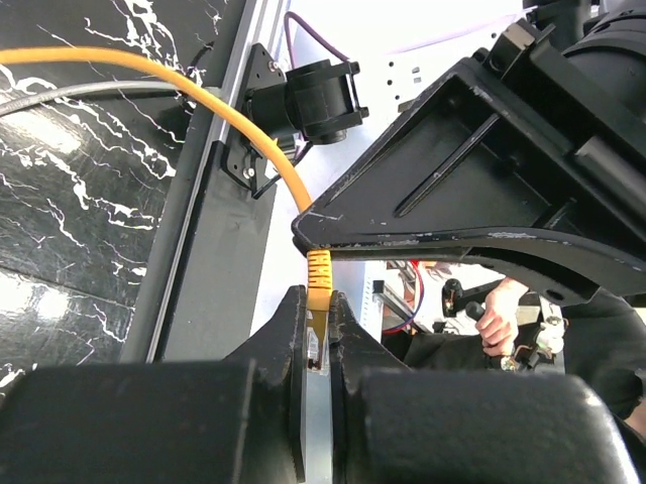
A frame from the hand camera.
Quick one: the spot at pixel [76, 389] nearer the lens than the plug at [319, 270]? Yes.
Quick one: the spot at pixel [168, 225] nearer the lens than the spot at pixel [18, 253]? No.
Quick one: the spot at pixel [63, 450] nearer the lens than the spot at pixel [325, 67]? Yes.
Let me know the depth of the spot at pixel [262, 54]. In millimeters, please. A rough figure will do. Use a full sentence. The spot at pixel [262, 54] has a depth from the camera of 526 millimeters.
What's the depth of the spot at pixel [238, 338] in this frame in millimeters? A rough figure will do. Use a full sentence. The estimated depth of the spot at pixel [238, 338] from the camera is 463 millimeters.
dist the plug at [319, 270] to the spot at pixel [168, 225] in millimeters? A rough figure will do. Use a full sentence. The direct distance between the plug at [319, 270] and the spot at pixel [168, 225] works out to 297 millimeters.
